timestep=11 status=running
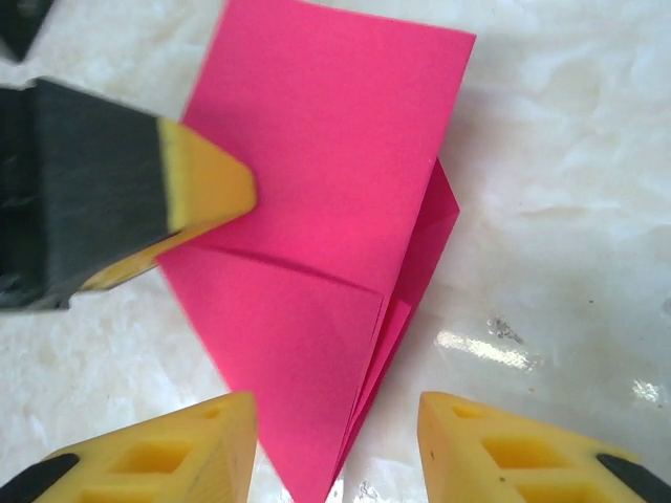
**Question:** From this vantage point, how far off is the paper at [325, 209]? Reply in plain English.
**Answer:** Estimated at 13.9 cm.

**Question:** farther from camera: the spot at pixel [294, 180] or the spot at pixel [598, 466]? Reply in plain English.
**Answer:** The spot at pixel [294, 180].

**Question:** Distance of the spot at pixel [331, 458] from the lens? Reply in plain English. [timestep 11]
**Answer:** 13.7 cm from the camera.

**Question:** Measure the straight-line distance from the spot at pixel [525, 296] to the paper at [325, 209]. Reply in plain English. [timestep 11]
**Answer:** Best guess: 8.0 cm.

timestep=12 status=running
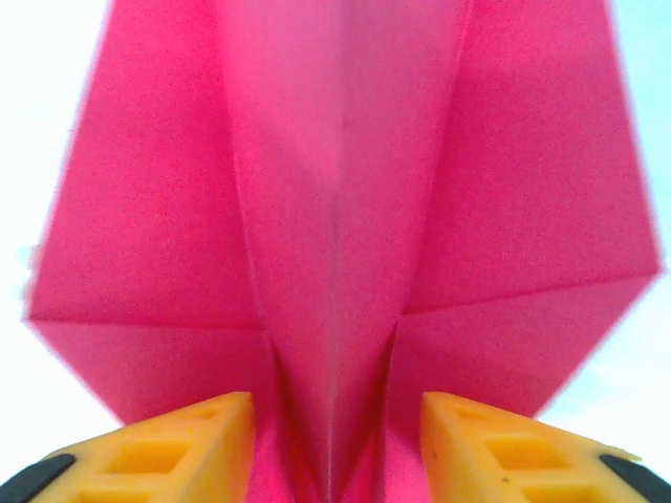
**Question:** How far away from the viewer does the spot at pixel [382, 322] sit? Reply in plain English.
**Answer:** Approximately 9.5 cm.

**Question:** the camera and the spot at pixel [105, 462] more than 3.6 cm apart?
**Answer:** yes

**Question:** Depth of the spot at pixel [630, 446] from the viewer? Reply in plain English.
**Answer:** The depth is 11.0 cm.

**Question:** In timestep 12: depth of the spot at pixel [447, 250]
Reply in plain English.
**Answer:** Approximately 9.8 cm.

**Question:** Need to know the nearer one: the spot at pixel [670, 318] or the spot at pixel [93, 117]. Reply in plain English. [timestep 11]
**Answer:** That would be the spot at pixel [93, 117].

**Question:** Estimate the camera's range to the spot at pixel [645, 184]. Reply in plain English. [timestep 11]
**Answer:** Looks like 14.1 cm.

